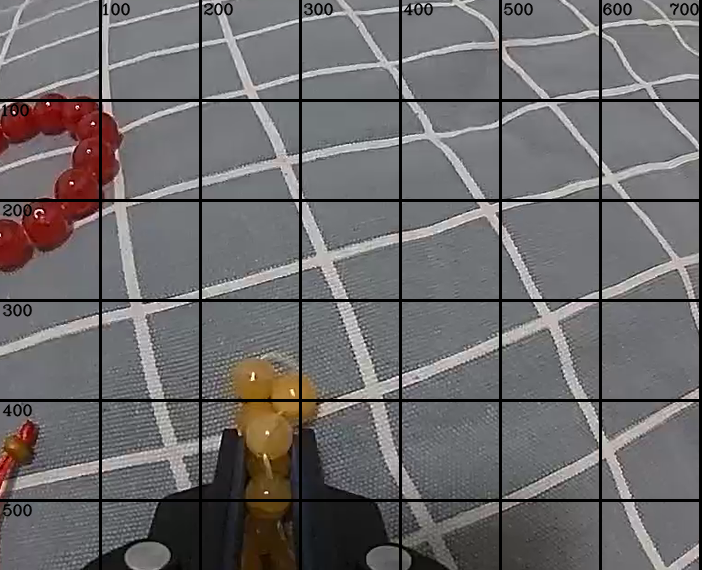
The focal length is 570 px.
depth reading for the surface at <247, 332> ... 135 mm
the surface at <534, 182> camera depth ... 166 mm
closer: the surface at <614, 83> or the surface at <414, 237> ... The surface at <414, 237>
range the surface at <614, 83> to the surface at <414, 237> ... 117 mm
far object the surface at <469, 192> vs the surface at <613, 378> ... The surface at <469, 192>
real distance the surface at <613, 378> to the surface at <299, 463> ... 85 mm
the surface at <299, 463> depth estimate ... 100 mm
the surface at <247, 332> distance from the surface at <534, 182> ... 98 mm
